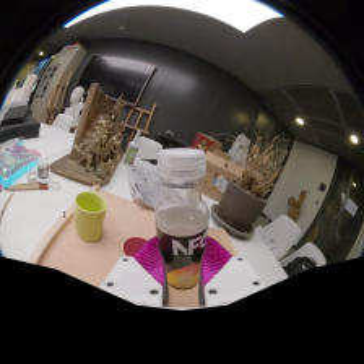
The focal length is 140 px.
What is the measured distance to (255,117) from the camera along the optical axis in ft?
8.436

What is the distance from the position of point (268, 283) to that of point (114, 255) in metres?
0.520

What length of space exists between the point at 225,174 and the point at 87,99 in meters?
0.890

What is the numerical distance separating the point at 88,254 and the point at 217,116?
276.9cm

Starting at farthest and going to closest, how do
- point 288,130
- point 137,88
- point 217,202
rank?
point 288,130
point 137,88
point 217,202

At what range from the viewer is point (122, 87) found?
1.909 m

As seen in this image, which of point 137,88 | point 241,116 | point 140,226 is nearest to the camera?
point 140,226

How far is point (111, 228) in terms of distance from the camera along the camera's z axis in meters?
0.343

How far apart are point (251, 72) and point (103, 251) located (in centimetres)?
299.9

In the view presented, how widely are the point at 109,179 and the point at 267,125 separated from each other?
3.702m

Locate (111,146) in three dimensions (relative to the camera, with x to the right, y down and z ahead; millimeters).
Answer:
(-345, -165, 610)

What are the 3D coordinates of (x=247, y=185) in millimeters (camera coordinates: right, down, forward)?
(311, 23, 632)

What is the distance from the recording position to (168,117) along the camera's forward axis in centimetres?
234.1

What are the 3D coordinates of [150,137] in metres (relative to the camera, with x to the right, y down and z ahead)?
(-0.581, -0.783, 2.408)

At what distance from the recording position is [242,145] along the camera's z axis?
2.303 metres

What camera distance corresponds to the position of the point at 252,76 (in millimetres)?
1887

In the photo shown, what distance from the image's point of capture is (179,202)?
0.329 feet

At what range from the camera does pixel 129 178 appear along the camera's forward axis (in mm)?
674

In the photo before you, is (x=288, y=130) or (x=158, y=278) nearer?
(x=158, y=278)

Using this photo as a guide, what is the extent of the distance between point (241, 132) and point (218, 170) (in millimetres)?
2200

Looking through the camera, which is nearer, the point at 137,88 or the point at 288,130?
the point at 137,88

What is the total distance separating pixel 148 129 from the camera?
2.352m

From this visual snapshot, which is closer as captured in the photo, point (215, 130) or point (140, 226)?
point (140, 226)
